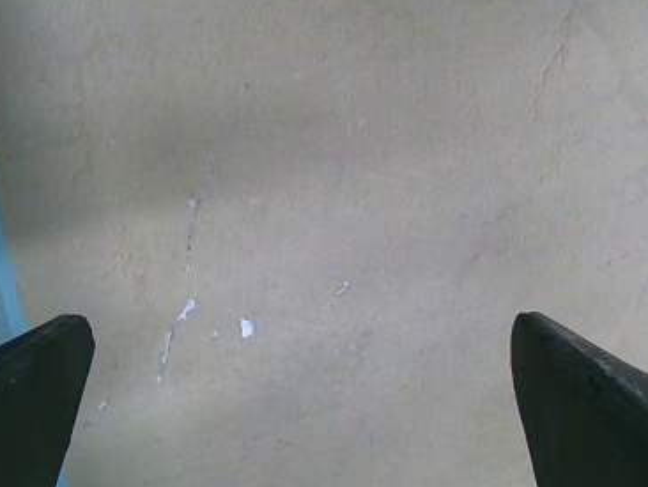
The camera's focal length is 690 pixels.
<question>Can you tell how far point 501,208 is from the camera?
1) 26.2 cm
2) 53.6 cm</question>
<answer>1)</answer>
<question>Could you check which is nearer to the camera, point 167,48 or point 471,195?
1) point 471,195
2) point 167,48</question>
<answer>2)</answer>
<question>For this image, is the camera closer to point 23,369 or not, when compared with point 454,84?
1) No
2) Yes</question>
<answer>2)</answer>
<question>What's the z-distance of point 321,158 from the camera?
1) 23.7 cm
2) 13.6 cm
3) 41.4 cm
4) 7.8 cm</question>
<answer>1)</answer>
<question>Is the camera more than 9.7 cm away from point 266,232?
1) Yes
2) No</question>
<answer>1)</answer>
<question>Give an estimate of the distance between point 501,208 and point 454,84.
1) 2.6 cm
2) 5.1 cm</question>
<answer>2)</answer>
